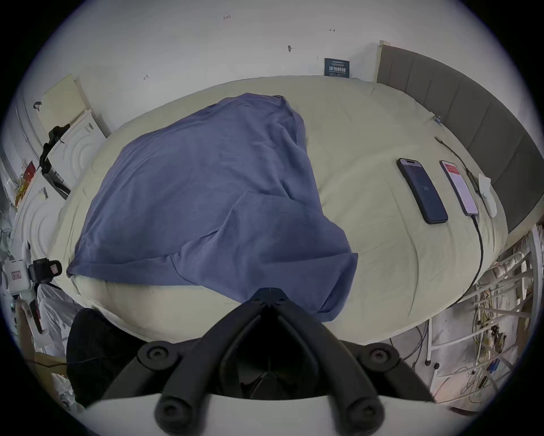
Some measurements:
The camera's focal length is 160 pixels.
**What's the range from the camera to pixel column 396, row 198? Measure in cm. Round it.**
21

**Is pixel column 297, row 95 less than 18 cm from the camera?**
No.

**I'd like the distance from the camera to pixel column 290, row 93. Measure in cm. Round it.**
45

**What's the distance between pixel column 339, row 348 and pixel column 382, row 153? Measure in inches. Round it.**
14

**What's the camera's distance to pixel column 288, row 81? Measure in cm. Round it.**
57

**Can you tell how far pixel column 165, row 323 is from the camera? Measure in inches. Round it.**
6

